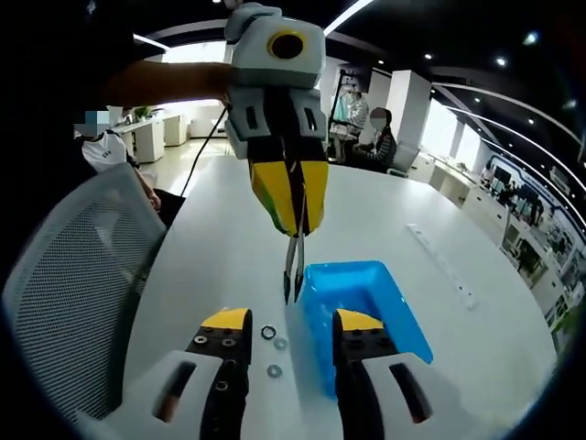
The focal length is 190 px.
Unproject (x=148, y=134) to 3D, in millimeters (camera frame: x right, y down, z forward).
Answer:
(-2381, -1472, 2241)

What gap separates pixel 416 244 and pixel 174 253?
516 mm

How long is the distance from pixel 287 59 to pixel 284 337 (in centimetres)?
27.8

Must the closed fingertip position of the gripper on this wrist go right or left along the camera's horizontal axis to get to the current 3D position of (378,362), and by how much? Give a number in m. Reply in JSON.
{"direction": "right", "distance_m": 0.027}

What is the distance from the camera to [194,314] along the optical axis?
0.201 metres

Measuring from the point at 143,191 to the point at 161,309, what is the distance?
0.211 meters

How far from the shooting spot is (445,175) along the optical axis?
2.401 meters

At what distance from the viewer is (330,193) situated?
0.551 meters

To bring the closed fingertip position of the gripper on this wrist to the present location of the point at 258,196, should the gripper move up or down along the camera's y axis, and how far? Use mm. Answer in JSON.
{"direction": "up", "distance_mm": 79}

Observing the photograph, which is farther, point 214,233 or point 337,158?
point 337,158

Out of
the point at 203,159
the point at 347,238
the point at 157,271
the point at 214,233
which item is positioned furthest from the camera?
the point at 203,159

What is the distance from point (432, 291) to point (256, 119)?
0.391m

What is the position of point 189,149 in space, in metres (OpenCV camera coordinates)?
(-2.026, -1.445, 3.168)

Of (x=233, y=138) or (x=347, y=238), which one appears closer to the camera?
(x=233, y=138)

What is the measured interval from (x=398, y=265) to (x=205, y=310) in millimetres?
345

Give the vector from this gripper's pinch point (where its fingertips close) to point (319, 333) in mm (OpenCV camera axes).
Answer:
(23, 56, 60)

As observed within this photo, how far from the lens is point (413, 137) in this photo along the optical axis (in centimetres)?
345.1

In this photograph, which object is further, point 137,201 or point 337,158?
point 337,158

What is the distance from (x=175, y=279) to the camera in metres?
0.236

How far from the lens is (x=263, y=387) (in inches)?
5.76

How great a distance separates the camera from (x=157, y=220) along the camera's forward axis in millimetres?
298

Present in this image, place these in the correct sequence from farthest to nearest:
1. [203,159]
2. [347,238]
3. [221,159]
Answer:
1. [203,159]
2. [221,159]
3. [347,238]

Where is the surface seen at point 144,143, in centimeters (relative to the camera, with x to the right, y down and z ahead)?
(-251.6, -135.6, 230.4)

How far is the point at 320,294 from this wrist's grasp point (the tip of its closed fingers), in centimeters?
14.3

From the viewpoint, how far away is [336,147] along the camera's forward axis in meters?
2.230

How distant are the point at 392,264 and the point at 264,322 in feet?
0.862

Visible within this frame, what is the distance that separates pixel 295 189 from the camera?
0.123 metres
